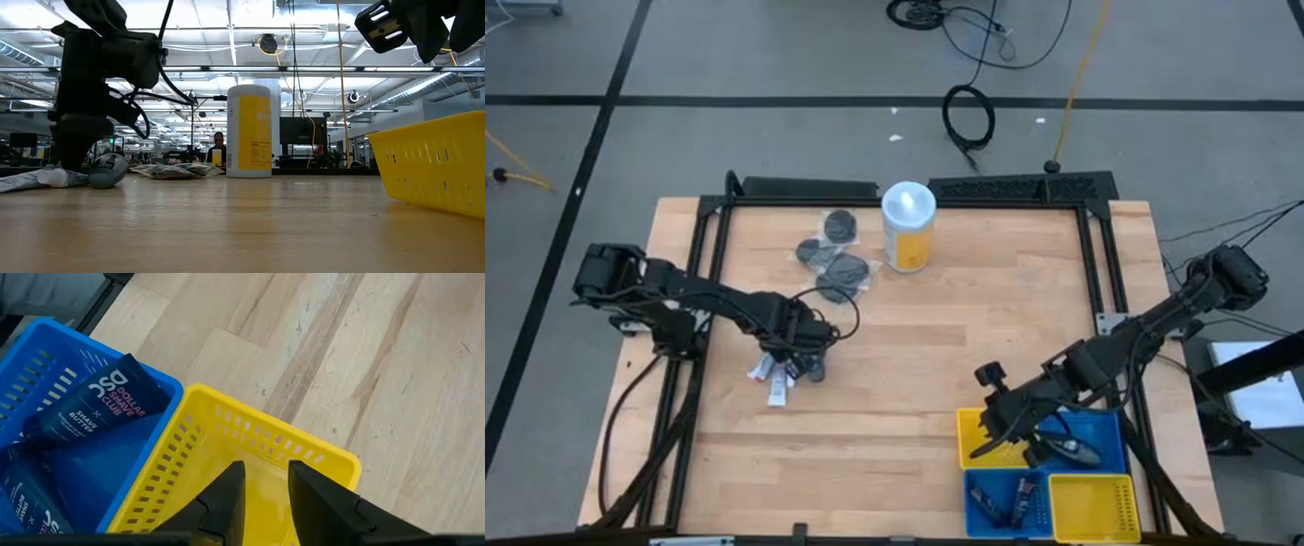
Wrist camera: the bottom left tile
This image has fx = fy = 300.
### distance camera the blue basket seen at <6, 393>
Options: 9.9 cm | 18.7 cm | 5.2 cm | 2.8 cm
18.7 cm

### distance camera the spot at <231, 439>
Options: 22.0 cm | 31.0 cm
22.0 cm

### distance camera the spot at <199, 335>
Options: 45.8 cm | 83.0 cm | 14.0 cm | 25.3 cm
25.3 cm

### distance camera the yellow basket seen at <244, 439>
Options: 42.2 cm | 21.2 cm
21.2 cm

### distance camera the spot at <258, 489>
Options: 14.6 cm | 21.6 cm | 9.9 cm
21.6 cm

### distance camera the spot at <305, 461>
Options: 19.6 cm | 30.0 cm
19.6 cm

